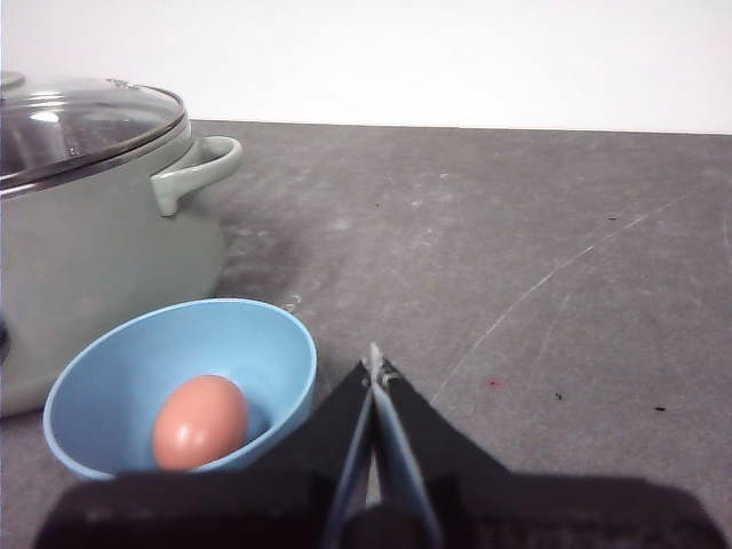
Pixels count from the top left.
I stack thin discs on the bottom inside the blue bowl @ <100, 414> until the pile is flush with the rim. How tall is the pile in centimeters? 4.9
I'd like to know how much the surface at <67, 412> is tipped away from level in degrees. 69
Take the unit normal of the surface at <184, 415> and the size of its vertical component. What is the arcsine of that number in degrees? 76
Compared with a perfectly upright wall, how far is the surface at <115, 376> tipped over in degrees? 19
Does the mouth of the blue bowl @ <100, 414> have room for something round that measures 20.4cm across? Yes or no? No.
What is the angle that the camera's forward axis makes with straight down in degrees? 58
